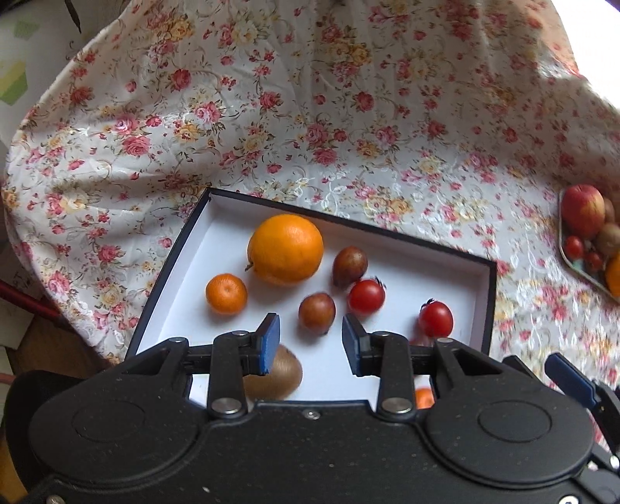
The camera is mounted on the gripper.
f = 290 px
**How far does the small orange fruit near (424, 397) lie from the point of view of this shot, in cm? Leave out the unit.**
21.2

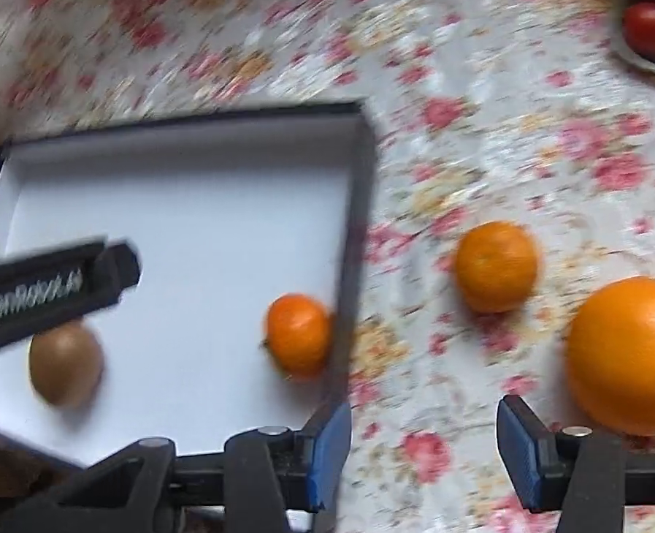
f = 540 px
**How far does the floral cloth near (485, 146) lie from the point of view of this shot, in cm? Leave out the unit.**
28.7

